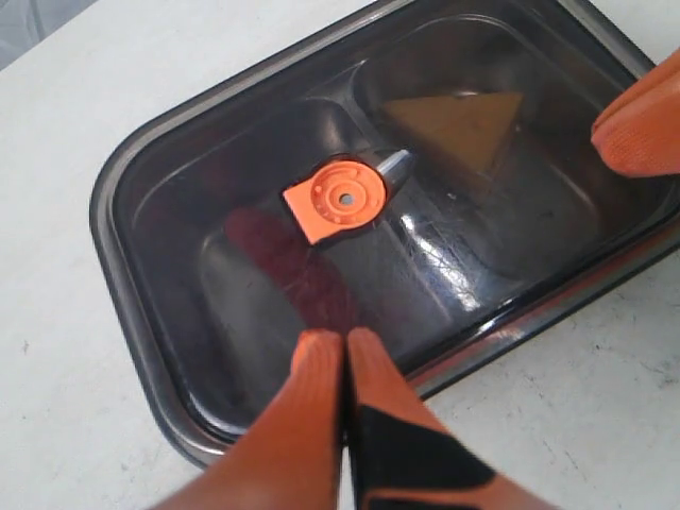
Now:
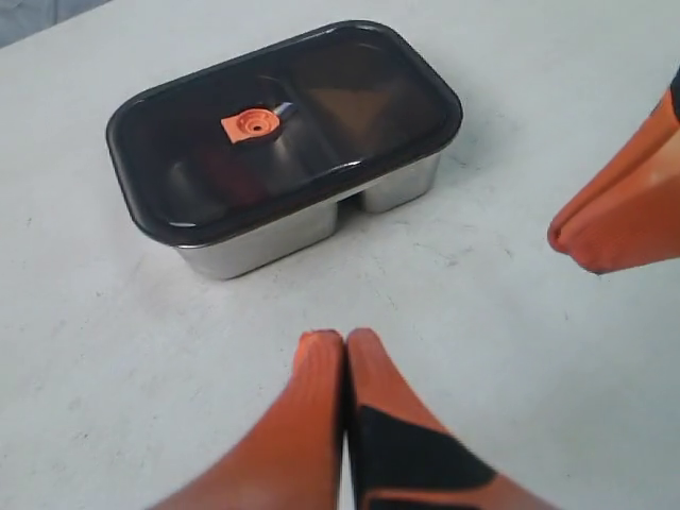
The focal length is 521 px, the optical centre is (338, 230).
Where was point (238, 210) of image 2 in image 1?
hidden
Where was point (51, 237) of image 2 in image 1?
[55, 370]
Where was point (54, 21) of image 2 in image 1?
[40, 38]
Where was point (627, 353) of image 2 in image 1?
out of view
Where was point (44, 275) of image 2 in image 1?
[51, 435]
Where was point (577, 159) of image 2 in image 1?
out of view
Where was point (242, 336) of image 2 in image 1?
out of view
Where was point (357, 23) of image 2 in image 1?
out of view
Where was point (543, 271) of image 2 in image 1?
out of view
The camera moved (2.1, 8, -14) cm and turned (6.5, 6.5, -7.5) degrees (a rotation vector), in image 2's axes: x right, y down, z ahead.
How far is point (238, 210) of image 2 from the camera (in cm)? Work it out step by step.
Same point in image 1: hidden, so can't triangulate
Depth by eye ≈ 30.7 cm
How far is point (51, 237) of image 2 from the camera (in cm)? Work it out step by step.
Same point in image 1: (55, 370)
Lens distortion: small
With the camera's turn undone = (55, 370) rotated by (-6.5, -6.5, 7.5) degrees = (-61, 402)
Parallax in y = 402 − 237 = 165 px
Pixels from centre = 402 − 230 = 172 px
Depth = (focal length × move down − pixels from centre × move ahead) ÷ parallax = (521 × 8 − 172 × (-14)) ÷ 165 = (4168 − (-2408)) ÷ 165 = 6576 ÷ 165 = 39.9 cm
